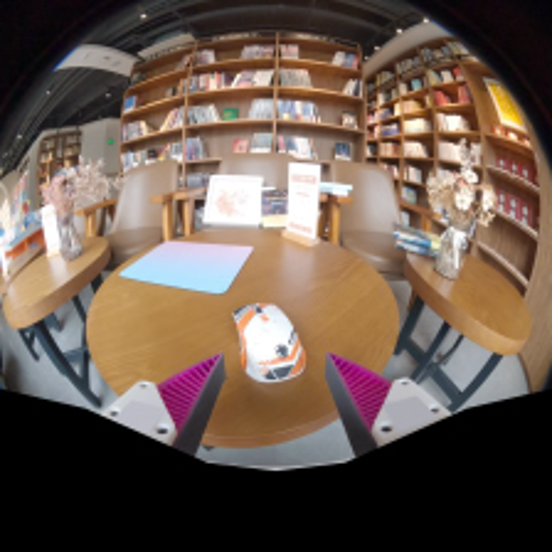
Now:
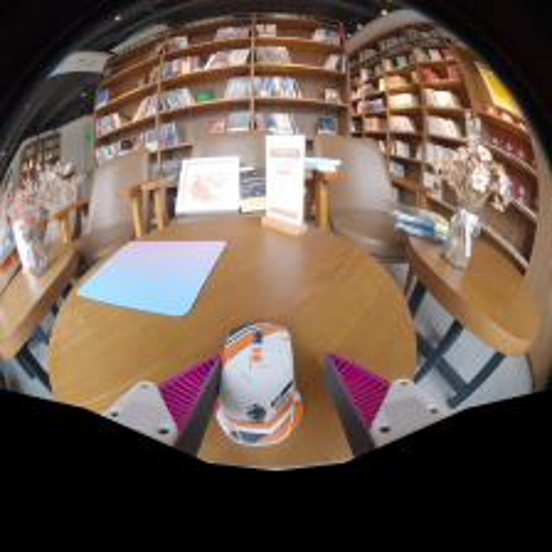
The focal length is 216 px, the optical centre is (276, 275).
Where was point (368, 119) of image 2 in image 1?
[383, 144]
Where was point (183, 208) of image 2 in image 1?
[210, 219]
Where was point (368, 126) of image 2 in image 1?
[383, 151]
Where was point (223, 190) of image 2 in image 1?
[246, 207]
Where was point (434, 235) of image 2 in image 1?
[431, 252]
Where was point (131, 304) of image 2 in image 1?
[175, 284]
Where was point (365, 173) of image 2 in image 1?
[376, 198]
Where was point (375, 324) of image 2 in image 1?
[367, 309]
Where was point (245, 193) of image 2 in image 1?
[266, 211]
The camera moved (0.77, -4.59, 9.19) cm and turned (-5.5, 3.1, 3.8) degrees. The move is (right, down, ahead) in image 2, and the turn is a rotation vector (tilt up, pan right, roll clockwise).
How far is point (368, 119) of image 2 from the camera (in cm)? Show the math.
Same point in image 1: (383, 144)
Lens distortion: too large to triangulate
Depth ≈ 262.7 cm
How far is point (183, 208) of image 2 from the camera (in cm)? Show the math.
Same point in image 1: (210, 219)
Lens distortion: too large to triangulate
Depth ≈ 87.4 cm
